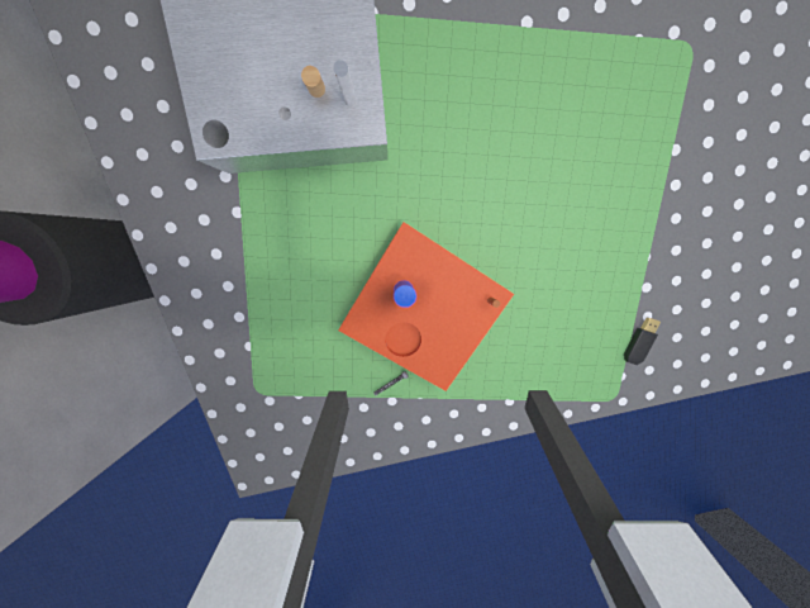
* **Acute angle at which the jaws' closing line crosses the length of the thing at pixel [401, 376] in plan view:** 32°
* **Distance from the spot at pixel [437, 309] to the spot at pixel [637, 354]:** 201mm
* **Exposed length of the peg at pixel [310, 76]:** 14mm
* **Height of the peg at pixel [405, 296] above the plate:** 30mm
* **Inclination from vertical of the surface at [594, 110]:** 90°
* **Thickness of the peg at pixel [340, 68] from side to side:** 8mm
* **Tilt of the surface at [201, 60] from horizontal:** 0°
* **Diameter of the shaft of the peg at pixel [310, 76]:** 11mm
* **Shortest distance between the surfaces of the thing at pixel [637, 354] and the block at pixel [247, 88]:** 278mm
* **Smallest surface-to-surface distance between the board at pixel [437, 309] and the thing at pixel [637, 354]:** 135mm
